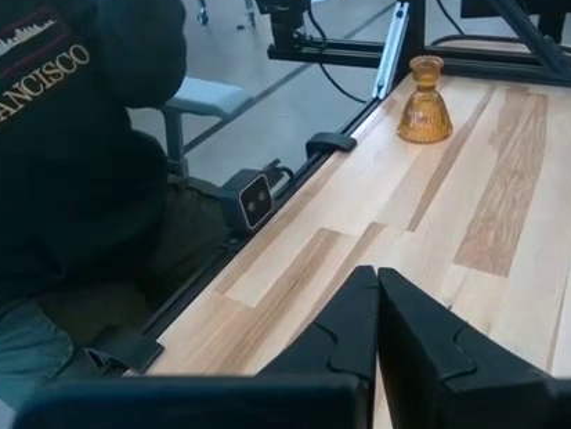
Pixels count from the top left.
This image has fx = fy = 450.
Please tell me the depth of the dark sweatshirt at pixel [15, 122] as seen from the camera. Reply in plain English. The dark sweatshirt at pixel [15, 122] has a depth from the camera of 50.9 centimeters.
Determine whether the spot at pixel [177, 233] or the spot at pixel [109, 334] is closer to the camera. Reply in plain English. For the spot at pixel [177, 233] versus the spot at pixel [109, 334], closer to the camera is the spot at pixel [109, 334].
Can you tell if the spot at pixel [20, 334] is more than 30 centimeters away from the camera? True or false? true
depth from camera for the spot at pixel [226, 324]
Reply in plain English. The distance between the camera and the spot at pixel [226, 324] comes out to 36.4 centimeters.
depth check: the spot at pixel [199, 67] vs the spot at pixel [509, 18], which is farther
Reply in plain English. Ranking the spot at pixel [199, 67] and the spot at pixel [509, 18] by depth, the farther comes out as the spot at pixel [199, 67].
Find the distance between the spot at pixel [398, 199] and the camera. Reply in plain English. The spot at pixel [398, 199] lies at roughly 45.4 centimeters from the camera.
